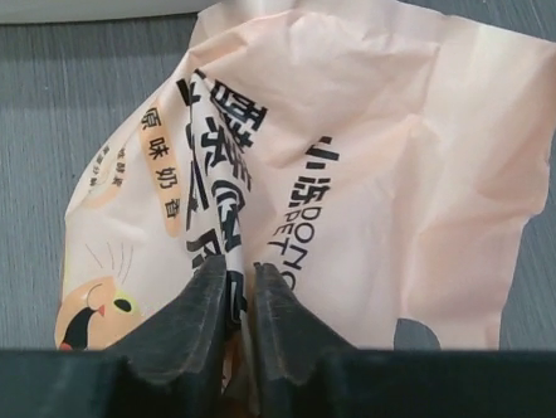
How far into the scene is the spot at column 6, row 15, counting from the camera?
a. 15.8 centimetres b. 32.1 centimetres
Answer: b.
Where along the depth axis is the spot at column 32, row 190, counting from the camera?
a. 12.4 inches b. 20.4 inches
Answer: a.
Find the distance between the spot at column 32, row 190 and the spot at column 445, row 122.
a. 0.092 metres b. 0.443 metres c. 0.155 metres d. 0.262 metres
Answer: d.
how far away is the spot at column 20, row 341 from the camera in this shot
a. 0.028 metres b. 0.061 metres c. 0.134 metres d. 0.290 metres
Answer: d.
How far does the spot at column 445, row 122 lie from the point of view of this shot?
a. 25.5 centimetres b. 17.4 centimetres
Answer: b.
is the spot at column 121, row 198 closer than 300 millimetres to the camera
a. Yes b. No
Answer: a.
